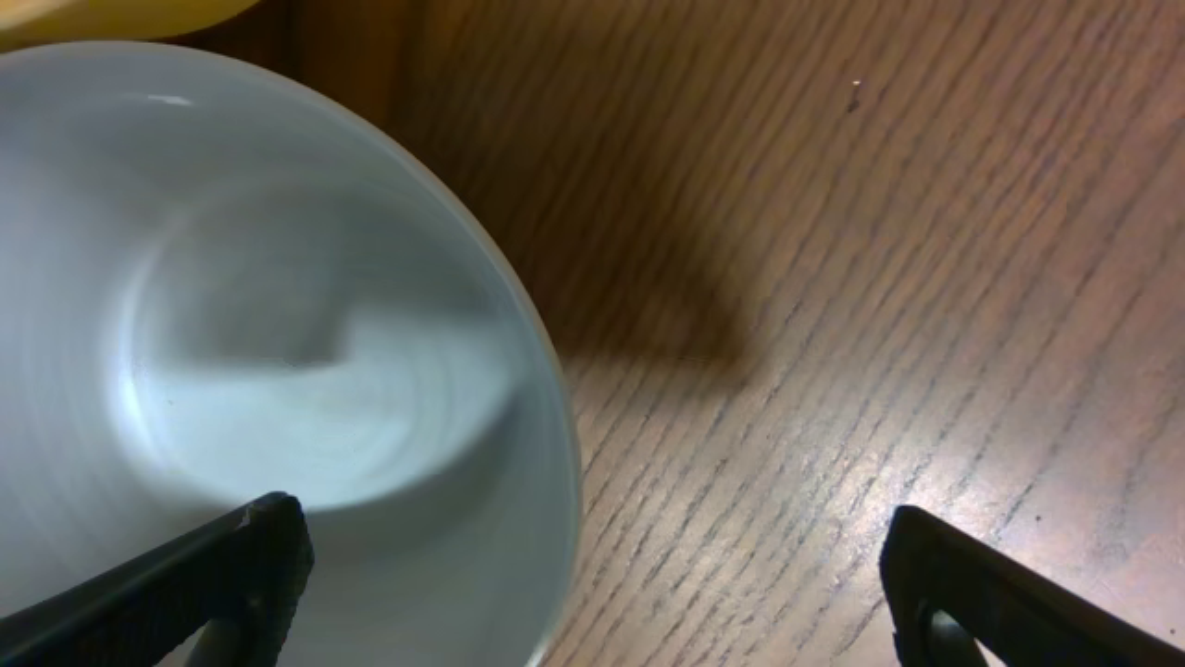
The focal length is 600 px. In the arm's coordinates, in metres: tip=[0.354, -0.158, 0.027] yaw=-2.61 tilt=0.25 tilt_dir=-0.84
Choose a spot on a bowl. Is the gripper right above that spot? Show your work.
Bowl: pixel (273, 336)
Where the gripper would land: (596, 455)
Error right in the picture ≈ -0.070 m
Error up in the picture ≈ 0.026 m
Picture right, in the arm's axes = (cos(yaw), sin(yaw)) = (cos(-2.61), sin(-2.61)) = (-0.862, -0.507)
Picture up, in the arm's axes = (-sin(yaw), cos(yaw)) = (0.507, -0.862)
Move = error right × picture right + error up × picture up = -0.070 × (-0.862, -0.507) + 0.026 × (0.507, -0.862) = (0.074, 0.013) m
New position = tip + move = (0.354, -0.158) + (0.074, 0.013) = (0.428, -0.145) m
Length of the move = √(0.074² + 0.013²) = 0.075 m
Lined up (within 0.02 m)? 0.075 ≥ 0.02, so no
